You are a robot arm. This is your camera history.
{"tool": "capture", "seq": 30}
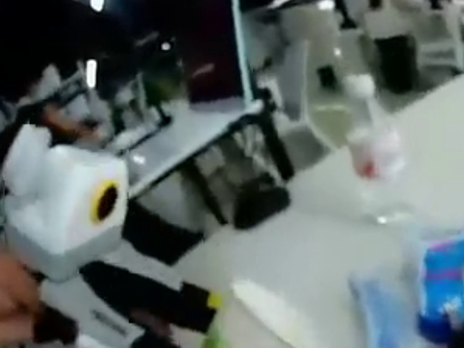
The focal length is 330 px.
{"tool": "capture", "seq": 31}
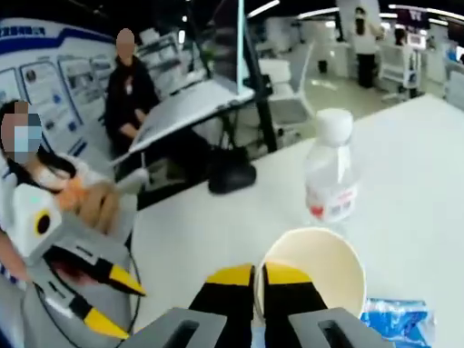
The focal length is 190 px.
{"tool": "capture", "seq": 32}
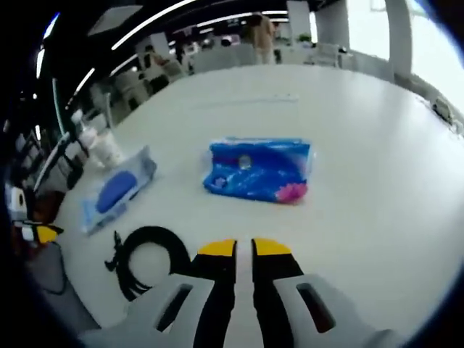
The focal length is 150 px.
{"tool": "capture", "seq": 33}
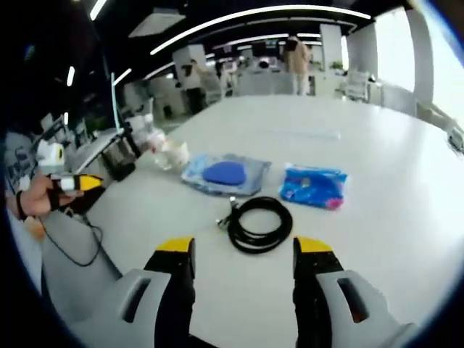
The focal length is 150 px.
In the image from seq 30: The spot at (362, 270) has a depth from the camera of 0.311 m.
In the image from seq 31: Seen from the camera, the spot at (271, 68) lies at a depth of 1.566 m.
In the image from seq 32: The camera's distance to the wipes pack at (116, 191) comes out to 0.211 m.
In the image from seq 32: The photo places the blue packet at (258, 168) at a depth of 0.196 m.
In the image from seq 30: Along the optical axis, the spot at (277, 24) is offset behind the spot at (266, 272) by 3.953 m.
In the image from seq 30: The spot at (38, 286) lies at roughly 0.160 m from the camera.
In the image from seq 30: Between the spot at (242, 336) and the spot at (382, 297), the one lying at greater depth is the spot at (382, 297).
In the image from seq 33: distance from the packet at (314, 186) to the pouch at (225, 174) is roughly 0.194 m
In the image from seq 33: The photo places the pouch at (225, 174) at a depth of 0.351 m.
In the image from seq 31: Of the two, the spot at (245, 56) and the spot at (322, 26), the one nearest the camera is the spot at (245, 56).
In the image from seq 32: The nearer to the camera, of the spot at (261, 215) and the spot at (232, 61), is the spot at (261, 215).
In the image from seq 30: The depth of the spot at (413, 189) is 0.397 m.
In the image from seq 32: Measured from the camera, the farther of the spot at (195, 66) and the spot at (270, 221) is the spot at (195, 66).
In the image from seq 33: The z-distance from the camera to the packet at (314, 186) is 0.276 m.
